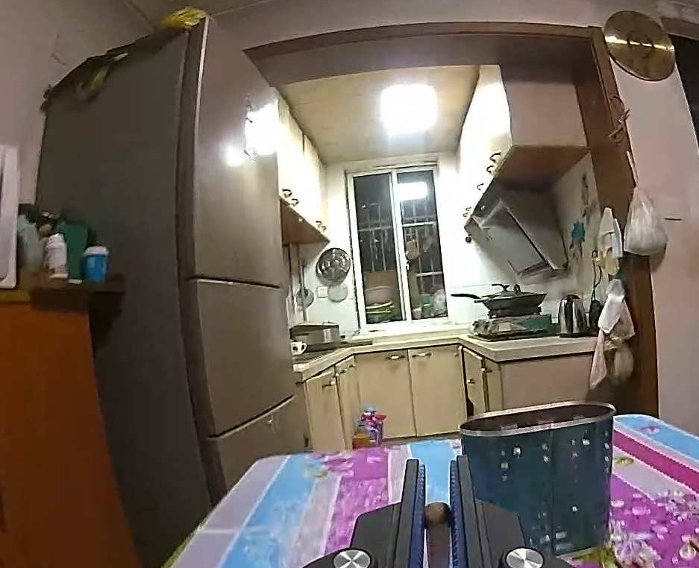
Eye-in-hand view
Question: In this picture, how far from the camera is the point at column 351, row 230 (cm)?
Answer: Maybe 392.0 cm.

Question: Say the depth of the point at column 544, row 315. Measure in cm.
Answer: 229.0 cm or so.

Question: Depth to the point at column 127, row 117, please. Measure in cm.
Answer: Around 107.1 cm.

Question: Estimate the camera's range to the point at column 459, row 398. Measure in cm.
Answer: It's 317.4 cm away.

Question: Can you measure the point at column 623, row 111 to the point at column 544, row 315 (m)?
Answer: The distance is about 1.189 m.

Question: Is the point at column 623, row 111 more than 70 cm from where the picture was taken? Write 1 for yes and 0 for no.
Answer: 1

